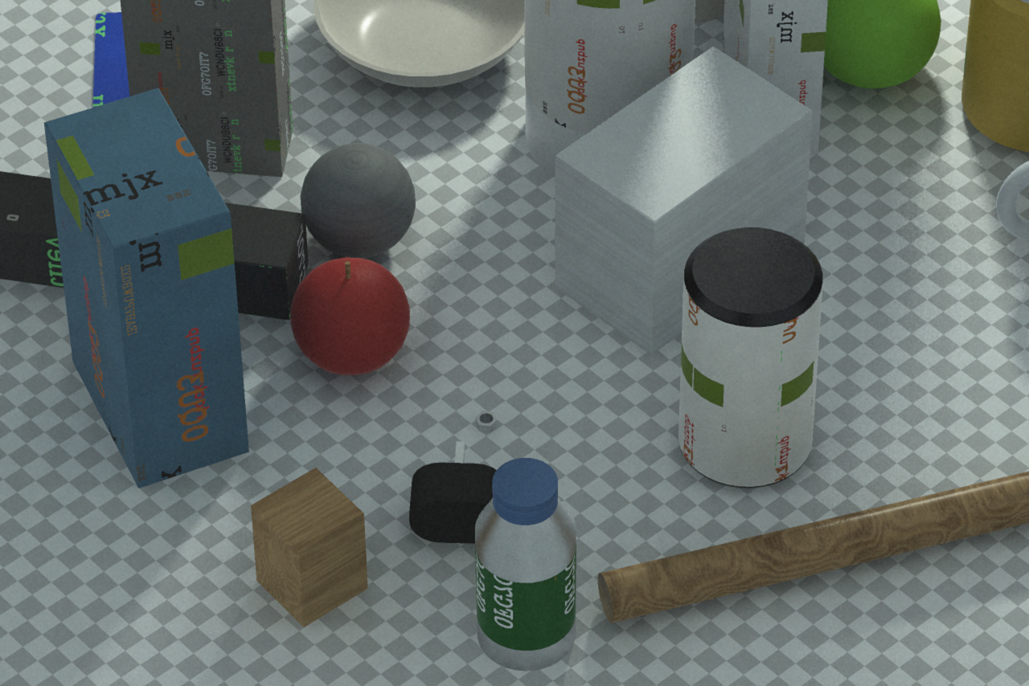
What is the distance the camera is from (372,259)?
2155mm

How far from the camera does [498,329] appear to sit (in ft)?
6.953

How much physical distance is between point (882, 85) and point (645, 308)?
223 millimetres

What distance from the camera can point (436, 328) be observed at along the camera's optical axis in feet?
6.957

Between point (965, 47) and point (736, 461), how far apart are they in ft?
1.154

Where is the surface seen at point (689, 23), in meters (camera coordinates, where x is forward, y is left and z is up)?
(2.140, -0.090, 0.164)

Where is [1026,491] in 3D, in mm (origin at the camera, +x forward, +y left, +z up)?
(2008, -247, -71)

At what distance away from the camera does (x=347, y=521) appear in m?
1.956

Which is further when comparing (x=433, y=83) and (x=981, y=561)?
(x=433, y=83)

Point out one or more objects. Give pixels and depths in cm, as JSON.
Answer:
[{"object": "plug", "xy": [449, 499], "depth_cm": 199.6}, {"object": "bottle", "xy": [526, 569], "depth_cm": 191.1}]

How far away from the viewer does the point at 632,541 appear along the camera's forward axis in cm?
202.0

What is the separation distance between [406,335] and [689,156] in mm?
168

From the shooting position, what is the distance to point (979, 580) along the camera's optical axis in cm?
200.1

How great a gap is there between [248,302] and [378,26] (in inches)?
8.82

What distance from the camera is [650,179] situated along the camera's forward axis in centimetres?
205.8

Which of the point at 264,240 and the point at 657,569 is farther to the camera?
the point at 264,240

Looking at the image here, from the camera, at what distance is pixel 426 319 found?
212.5 centimetres

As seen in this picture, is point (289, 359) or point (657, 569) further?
point (289, 359)
